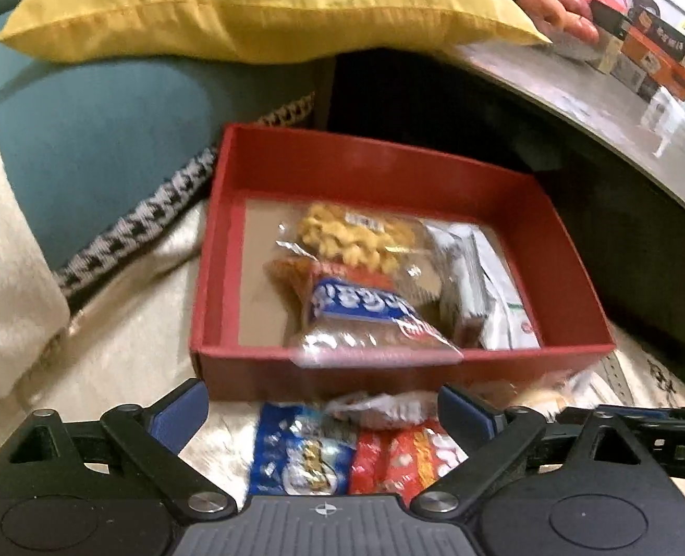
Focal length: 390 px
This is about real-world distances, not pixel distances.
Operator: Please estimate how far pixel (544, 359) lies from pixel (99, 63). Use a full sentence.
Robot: The actual distance between pixel (544, 359) and pixel (99, 63) is close to 346 mm.
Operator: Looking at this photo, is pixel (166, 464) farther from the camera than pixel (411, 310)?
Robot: No
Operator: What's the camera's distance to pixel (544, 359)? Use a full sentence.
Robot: From the viewpoint of this photo, pixel (544, 359) is 220 mm away.
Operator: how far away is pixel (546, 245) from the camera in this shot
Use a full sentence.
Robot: In this image, the depth of pixel (546, 245) is roughly 318 mm.
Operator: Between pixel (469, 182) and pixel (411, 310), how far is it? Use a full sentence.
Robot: The Euclidean distance from pixel (411, 310) to pixel (469, 182) measures 182 mm.
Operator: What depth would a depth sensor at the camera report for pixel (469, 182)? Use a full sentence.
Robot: In camera coordinates, pixel (469, 182) has a depth of 342 mm.
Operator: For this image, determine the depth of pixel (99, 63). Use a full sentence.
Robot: The depth of pixel (99, 63) is 189 mm.
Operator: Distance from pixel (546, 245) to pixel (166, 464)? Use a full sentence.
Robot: A string stretched from pixel (166, 464) to pixel (546, 245) would measure 341 mm.
